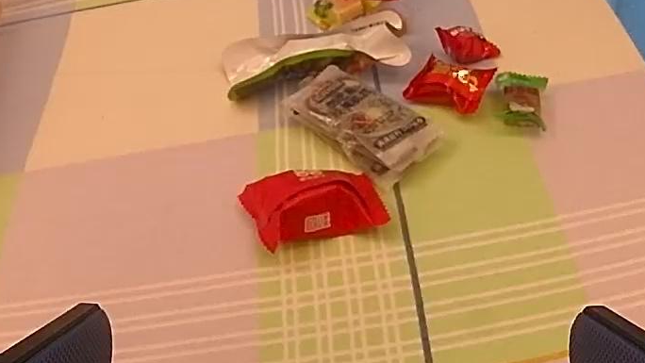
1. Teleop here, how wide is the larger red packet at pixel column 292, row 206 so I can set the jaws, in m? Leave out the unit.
0.033
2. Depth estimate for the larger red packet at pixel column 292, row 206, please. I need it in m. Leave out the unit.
0.332
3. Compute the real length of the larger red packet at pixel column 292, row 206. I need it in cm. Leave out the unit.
6.3
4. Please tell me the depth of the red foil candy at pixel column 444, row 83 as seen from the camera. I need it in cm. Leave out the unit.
39.9
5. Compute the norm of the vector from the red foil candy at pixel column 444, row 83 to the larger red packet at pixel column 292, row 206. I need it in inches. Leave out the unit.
4.9
